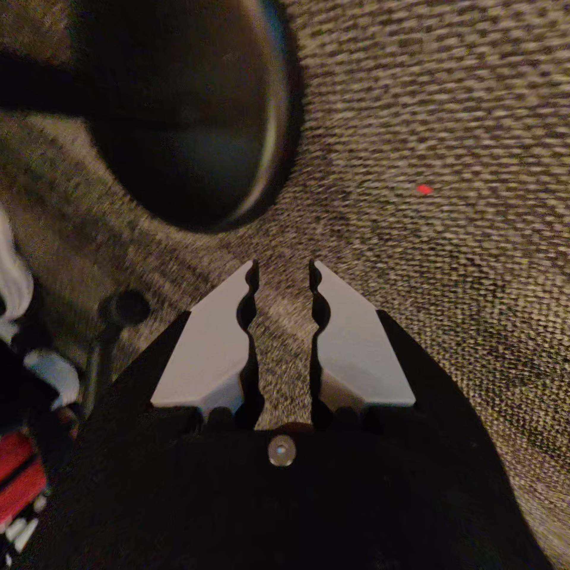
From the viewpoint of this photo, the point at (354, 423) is 5.8 cm away.
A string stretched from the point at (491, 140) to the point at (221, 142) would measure 22.2 cm.
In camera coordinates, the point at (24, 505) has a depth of 118.1 cm.
